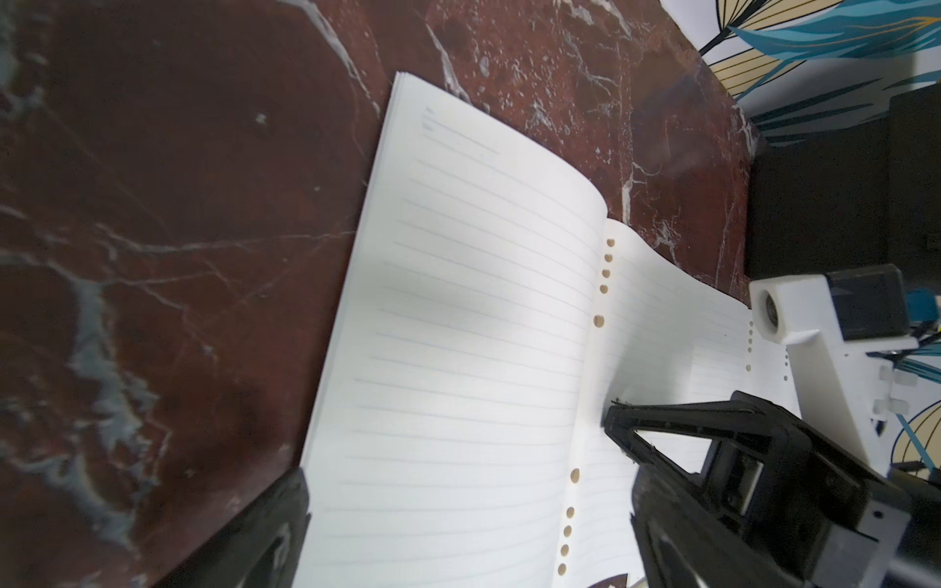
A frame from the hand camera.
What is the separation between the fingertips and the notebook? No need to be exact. 9 cm
